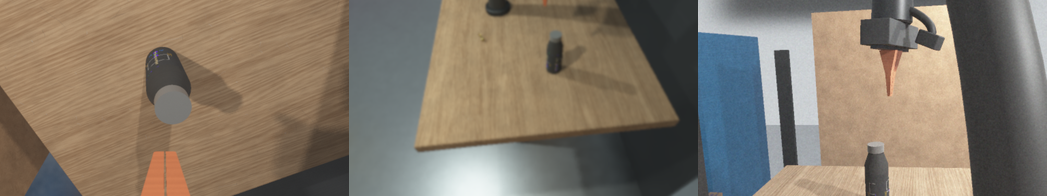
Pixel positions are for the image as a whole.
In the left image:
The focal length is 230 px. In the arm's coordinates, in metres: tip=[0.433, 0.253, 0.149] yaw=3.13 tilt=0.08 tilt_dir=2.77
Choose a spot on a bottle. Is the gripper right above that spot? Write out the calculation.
Bottle: at (168, 85)
Going straight down, the gripper lands at: (151, 45)
Gap right in the image ~ 0.011 m
Gap up in the image ~ -0.009 m
Image right, in the arm's axes = (cos(yaw), sin(yaw)) = (cos(3.13), sin(3.13)) = (-1.000, 0.012)
Image up, in the arm's axes = (-sin(yaw), cos(yaw)) = (-0.012, -1.000)
Move = gap right * image right + gap up * image up = 0.011 * (-1.000, 0.012) + (-0.009) * (-0.012, -1.000) = (-0.011, 0.009) m
New position = tip + move = (0.433, 0.253) + (-0.011, 0.009) = (0.422, 0.262) m
Length of the move = sqrt((-0.011)**2 + 0.009**2) = 0.014 m
Lined up (within 0.02 m)? 0.014 < 0.02, so yes
